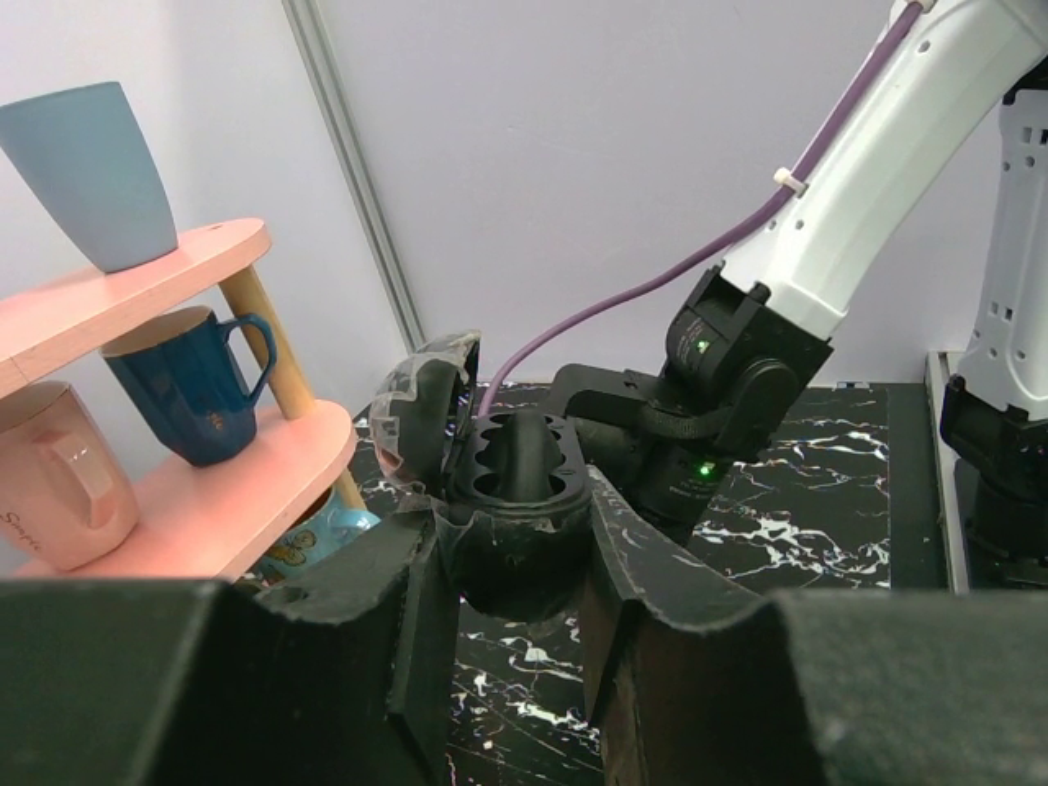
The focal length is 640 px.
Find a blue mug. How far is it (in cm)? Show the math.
Pixel: (205, 385)
Opposite edges: (145, 418), (271, 333)
Apparent size = sqrt((271 - 145)**2 + (418 - 333)**2) = 152 px
Actual size ~ 11.1 cm
Distance from the camera = focal length * actual size / apparent size = 640 * 11.1 / 152 = 46.7 cm
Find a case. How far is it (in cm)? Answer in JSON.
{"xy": [516, 524], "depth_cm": 10.0}
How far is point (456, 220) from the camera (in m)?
0.916
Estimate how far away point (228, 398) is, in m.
0.497
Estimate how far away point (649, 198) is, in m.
0.789
